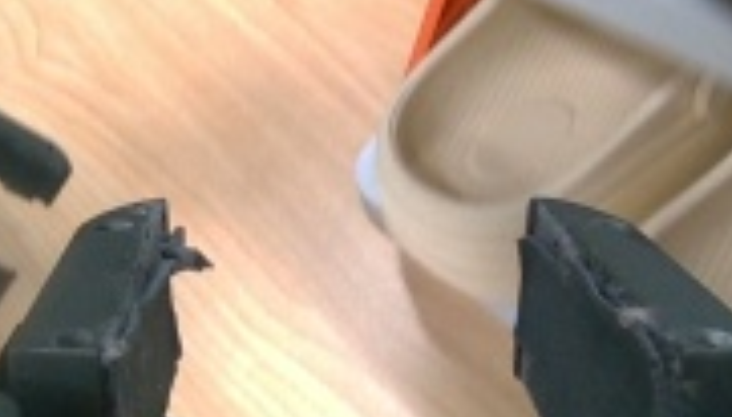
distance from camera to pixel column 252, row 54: 0.408m.
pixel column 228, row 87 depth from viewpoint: 0.399m.
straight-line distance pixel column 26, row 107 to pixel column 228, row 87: 0.108m.
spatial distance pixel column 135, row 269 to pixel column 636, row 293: 0.047m.
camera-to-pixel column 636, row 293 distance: 0.083m.
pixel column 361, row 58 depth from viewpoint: 0.392m.
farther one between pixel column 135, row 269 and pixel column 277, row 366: Pixel column 277, row 366.
